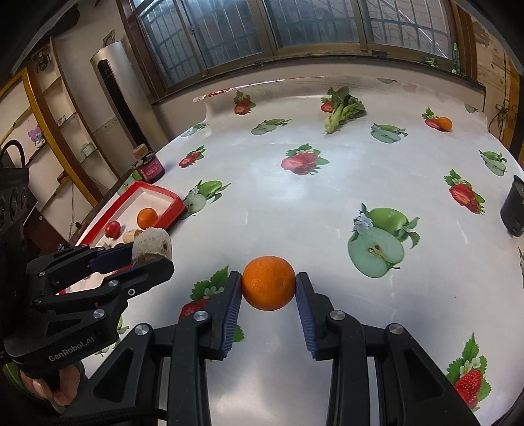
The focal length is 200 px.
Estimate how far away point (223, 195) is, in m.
0.294
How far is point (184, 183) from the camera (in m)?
0.355
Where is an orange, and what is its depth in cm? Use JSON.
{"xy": [268, 277], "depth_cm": 11.3}
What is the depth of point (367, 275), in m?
0.164
